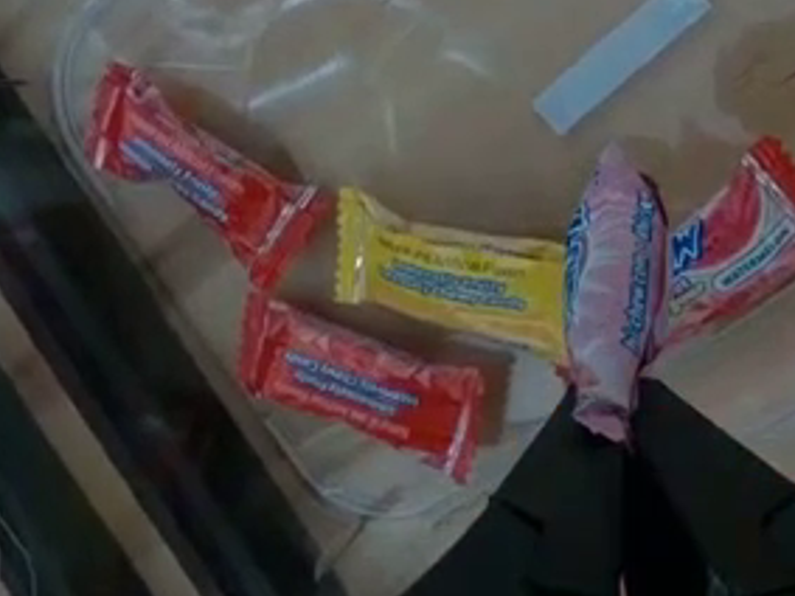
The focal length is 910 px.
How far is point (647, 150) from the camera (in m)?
0.181
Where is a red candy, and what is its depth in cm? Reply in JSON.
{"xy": [265, 212], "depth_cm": 19.5}
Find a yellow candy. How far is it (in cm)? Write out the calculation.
Pixel: (470, 282)
Edges: (440, 325), (464, 232)
Size in pixels = sqrt((464 - 440)**2 + (325 - 232)**2) = 96 px
Physical size ~ 1.9 cm
Distance from the camera = focal length * physical size / size in pixels = 910 * 1.9 / 96 = 18.0 cm
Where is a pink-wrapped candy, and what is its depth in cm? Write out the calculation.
Pixel: (619, 220)
Edges: (565, 289), (663, 295)
Size in pixels = sqrt((663 - 565)**2 + (295 - 289)**2) = 98 px
Physical size ~ 1.2 cm
Distance from the camera = focal length * physical size / size in pixels = 910 * 1.2 / 98 = 11.1 cm
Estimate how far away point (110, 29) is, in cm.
21.3
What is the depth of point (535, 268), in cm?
17.5
